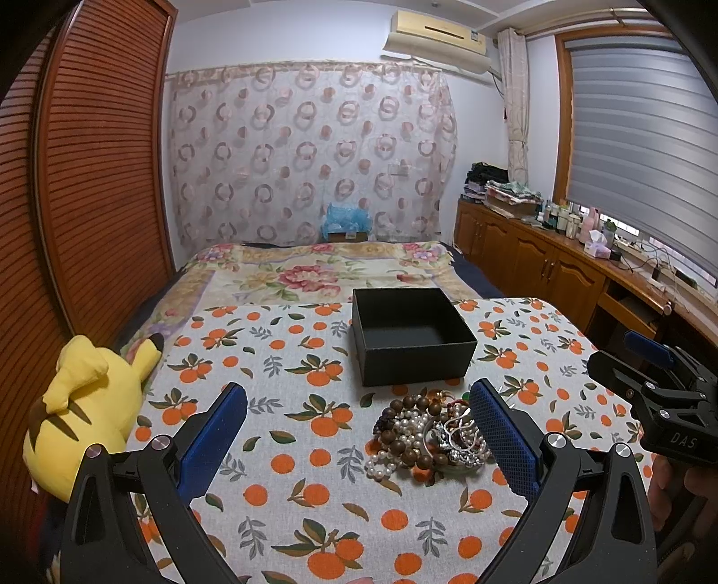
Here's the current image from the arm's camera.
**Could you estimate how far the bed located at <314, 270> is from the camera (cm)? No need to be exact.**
Its depth is about 127 centimetres.

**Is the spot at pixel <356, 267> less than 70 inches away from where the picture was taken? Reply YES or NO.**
YES

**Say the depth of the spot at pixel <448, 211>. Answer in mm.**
Somewhere near 2229 millimetres.

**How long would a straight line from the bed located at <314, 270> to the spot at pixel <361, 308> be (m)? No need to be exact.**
About 0.93 metres.

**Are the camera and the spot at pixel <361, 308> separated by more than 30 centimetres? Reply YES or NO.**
YES

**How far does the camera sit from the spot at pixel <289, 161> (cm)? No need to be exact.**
Somewhere near 182 centimetres.

